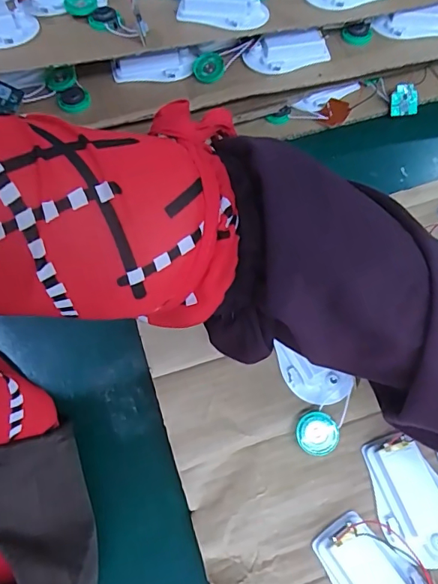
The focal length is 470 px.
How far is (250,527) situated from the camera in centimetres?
30.3

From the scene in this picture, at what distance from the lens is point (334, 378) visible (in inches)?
13.24

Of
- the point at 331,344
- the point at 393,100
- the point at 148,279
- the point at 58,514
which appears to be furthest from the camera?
the point at 393,100

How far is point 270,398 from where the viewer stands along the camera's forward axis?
34.0 centimetres

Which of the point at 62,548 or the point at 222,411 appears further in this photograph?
the point at 222,411

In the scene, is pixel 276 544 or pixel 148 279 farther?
pixel 276 544

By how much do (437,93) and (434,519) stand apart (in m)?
0.409

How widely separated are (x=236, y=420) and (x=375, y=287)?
0.170 m

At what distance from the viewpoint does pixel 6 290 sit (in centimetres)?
17.6

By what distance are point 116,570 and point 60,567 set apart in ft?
0.264

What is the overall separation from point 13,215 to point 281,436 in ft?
0.794

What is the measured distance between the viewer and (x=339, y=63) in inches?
17.30

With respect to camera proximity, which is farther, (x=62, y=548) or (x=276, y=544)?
(x=276, y=544)

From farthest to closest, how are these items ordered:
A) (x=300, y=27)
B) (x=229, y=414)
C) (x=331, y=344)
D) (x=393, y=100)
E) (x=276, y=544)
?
(x=393, y=100), (x=300, y=27), (x=229, y=414), (x=276, y=544), (x=331, y=344)

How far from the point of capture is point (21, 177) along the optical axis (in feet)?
0.531

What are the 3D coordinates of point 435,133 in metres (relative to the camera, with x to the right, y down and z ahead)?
(0.219, -0.161, 0.474)

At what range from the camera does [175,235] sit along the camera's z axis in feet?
0.616

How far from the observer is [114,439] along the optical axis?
1.132 ft

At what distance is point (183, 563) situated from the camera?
12.00 inches

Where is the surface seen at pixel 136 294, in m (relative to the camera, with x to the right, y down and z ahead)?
(-0.034, 0.001, 0.193)

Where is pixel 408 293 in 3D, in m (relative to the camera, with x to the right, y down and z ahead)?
(0.083, 0.000, 0.205)

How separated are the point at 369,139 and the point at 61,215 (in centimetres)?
38.7

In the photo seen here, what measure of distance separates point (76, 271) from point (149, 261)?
0.092 ft
